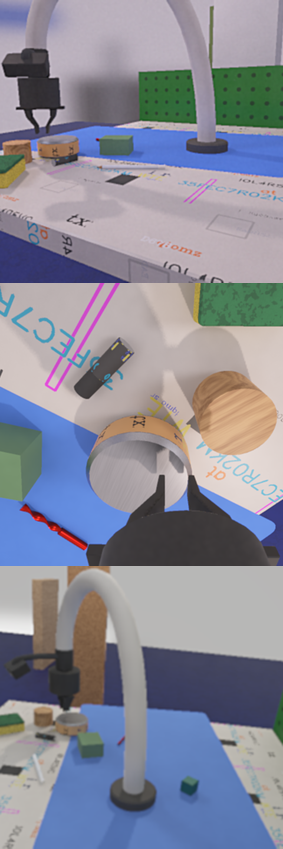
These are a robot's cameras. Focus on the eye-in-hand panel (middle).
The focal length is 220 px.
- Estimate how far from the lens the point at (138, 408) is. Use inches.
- roughly 7.1 in
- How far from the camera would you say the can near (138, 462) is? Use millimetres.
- roughly 164 mm
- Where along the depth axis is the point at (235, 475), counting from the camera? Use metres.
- roughly 0.208 m
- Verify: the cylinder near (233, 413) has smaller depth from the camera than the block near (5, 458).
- yes
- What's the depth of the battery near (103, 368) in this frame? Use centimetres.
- roughly 15.2 cm
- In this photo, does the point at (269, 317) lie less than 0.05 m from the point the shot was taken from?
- no
